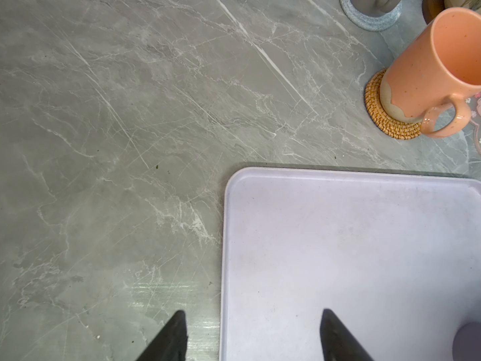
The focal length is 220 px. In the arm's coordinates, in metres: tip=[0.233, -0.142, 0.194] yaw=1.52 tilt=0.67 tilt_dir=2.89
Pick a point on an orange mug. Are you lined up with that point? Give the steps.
Orange mug: at (431, 62)
Going straight down, the gripper lands at: (232, 269)
Error right in the image ~ 0.202 m
Error up in the image ~ 0.205 m
Image right, in the arm's axes = (cos(yaw), sin(yaw)) = (cos(1.52), sin(1.52)) = (0.051, 0.999)
Image up, in the arm's axes = (-sin(yaw), cos(yaw)) = (-0.999, 0.051)
Move = error right * image right + error up * image up = 0.202 * (0.051, 0.999) + 0.205 * (-0.999, 0.051) = (-0.194, 0.212) m
New position = tip + move = (0.233, -0.142) + (-0.194, 0.212) = (0.039, 0.070) m
Length of the move = sqrt((-0.194)**2 + 0.212**2) = 0.287 m
Lined up (within 0.02 m)? 0.287 >= 0.02, so no
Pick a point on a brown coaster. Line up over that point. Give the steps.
Brown coaster: at (400, 130)
Going straight down, the gripper lands at: (232, 269)
Error right in the image ~ 0.239 m
Error up in the image ~ 0.177 m
Image right, in the arm's axes = (cos(yaw), sin(yaw)) = (cos(1.52), sin(1.52)) = (0.051, 0.999)
Image up, in the arm's axes = (-sin(yaw), cos(yaw)) = (-0.999, 0.051)
Move = error right * image right + error up * image up = 0.239 * (0.051, 0.999) + 0.177 * (-0.999, 0.051) = (-0.165, 0.248) m
New position = tip + move = (0.233, -0.142) + (-0.165, 0.248) = (0.068, 0.106) m
Length of the move = sqrt((-0.165)**2 + 0.248**2) = 0.298 m
Lined up before the move (within 0.02 m)? 0.298 >= 0.02, so no
